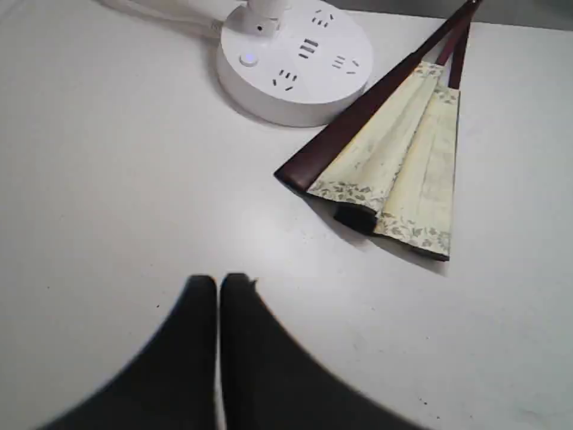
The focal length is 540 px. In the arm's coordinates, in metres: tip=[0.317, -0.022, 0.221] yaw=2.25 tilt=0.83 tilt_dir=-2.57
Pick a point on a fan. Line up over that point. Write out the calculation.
Fan: pixel (396, 162)
Going straight down, the gripper lands at: (164, 409)
Error right in the picture ≈ 0.185 m
Error up in the picture ≈ 0.189 m
Picture right, in the arm's axes = (cos(yaw), sin(yaw)) = (cos(2.25), sin(2.25)) = (-0.628, 0.778)
Picture up, in the arm's axes = (-sin(yaw), cos(yaw)) = (-0.778, -0.628)
Move = error right × picture right + error up × picture up = 0.185 × (-0.628, 0.778) + 0.189 × (-0.778, -0.628) = (-0.263, 0.025) m
Target = tip + move = (0.317, -0.022) + (-0.263, 0.025) = (0.054, 0.003) m
Distance to move = √((-0.263)² + 0.025²) = 0.264 m
Lined up already (within 0.02 m)? 0.264 ≥ 0.02, so no
